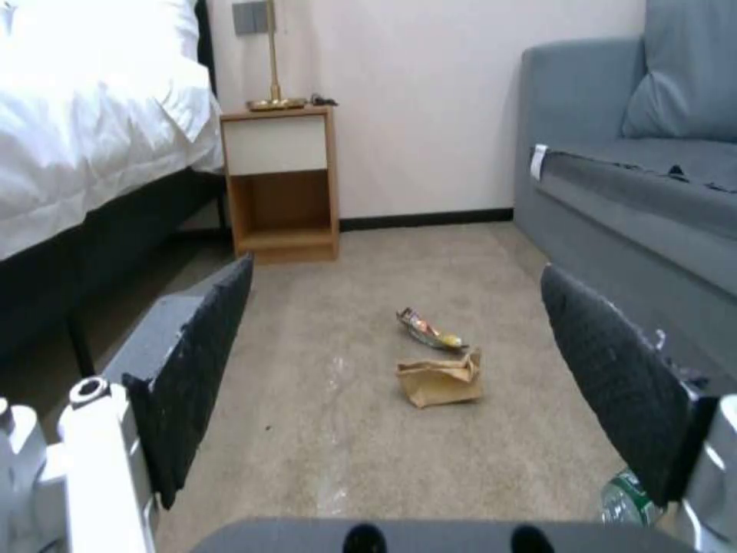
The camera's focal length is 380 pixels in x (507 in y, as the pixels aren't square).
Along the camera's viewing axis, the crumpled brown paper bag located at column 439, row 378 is 78.9 cm out.
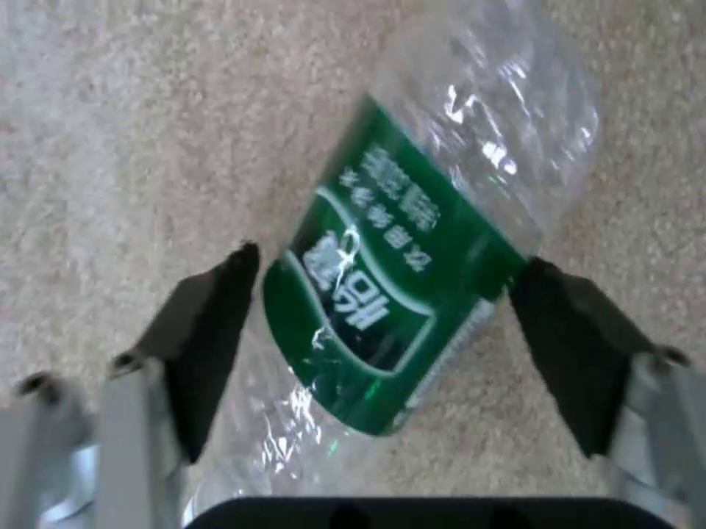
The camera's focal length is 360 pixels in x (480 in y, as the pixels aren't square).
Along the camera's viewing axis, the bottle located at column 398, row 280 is 9.0 cm out.
